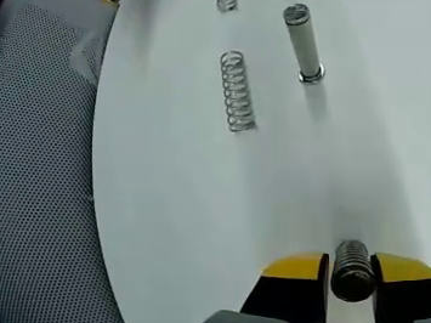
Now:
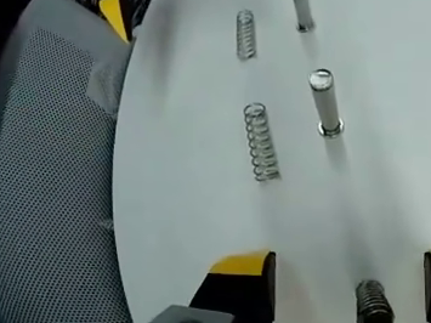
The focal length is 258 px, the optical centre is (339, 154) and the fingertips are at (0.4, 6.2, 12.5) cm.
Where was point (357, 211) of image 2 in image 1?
[337, 163]
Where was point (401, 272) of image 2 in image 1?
[384, 232]
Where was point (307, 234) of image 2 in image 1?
[284, 188]
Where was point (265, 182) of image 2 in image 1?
[240, 132]
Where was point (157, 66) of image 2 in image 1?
[140, 28]
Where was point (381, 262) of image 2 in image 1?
[363, 220]
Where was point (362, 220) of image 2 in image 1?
[342, 173]
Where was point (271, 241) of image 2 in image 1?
[246, 197]
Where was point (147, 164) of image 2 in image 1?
[125, 126]
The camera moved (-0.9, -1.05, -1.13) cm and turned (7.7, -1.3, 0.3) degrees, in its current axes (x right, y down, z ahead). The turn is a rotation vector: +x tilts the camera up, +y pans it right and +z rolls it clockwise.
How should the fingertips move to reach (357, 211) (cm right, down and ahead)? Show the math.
In image 1: (337, 163)
Lens distortion: small
With the camera's turn undone = (337, 163) rotated by (-7.7, 1.3, -0.3) degrees = (343, 198)
Disparity in x = 343 - 357 = -14 px
Pixels from centre = 343 - 339 = 4 px
Depth = (focal length * move right - pixels from centre * move ahead) / disparity = (258 * (-0.9) - 4 * (-1.13)) / (-14) = (-232.2 - (-4.52)) / (-14) = -227.68 / (-14) = 16.3 cm
Right of the camera = (x - centre x) * depth / focal length = (357 - 339) * 16.3 / 258 = 1.1 cm
Down from the camera = (y - centre y) * depth / focal length = (211 - 154) * 16.3 / 258 = 3.6 cm
Offset = (right, down, depth) - fingertips = (1.1, 3.6, 16.3) - (0.4, 6.2, 12.5) = (0.7, -2.6, 3.8) cm
Between the fingers? no
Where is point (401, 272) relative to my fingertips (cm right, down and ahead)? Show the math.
In image 1: (384, 232)
Lens distortion: too large to triangulate
Depth by eye ≈ 14.0 cm
Right of the camera ≈ 3.7 cm
Down from the camera ≈ 7.1 cm
Offset = (right, down, depth) - fingertips = (3.7, 7.1, 14.0) - (0.4, 6.2, 12.5) = (3.3, 0.9, 1.5) cm
Between the fingers? maybe
